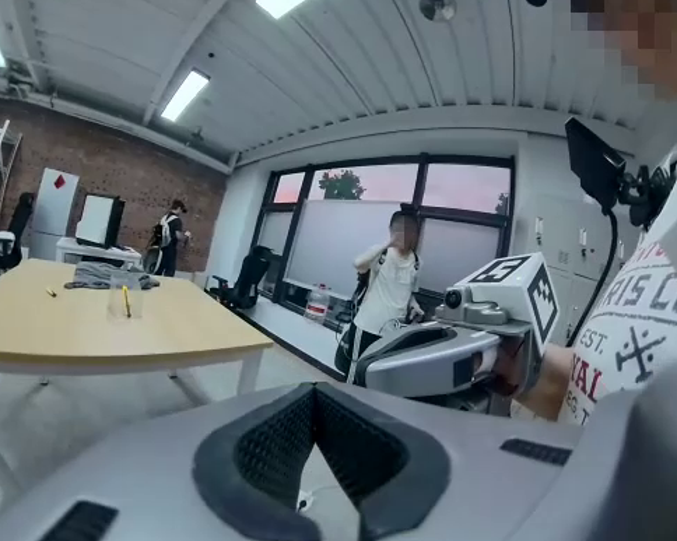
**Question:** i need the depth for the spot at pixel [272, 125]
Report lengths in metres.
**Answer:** Approximately 2.781 metres.

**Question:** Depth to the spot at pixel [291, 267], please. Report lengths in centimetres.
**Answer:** Approximately 320.0 centimetres.

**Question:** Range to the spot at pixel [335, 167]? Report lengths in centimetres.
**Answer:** Approximately 303.7 centimetres.

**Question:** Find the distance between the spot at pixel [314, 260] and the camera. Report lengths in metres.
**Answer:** Approximately 2.991 metres.

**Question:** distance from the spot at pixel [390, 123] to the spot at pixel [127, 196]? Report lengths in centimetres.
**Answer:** Approximately 426.2 centimetres.

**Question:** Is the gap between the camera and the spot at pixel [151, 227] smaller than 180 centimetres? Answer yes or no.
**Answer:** No.

